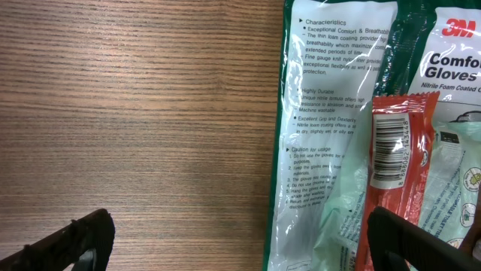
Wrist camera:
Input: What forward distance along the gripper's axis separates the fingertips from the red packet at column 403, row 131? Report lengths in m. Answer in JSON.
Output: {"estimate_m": 0.020}
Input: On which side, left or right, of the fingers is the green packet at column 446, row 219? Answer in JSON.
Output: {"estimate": "right"}
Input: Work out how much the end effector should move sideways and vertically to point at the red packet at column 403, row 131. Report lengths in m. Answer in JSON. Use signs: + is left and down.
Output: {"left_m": -0.068, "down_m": -0.030}
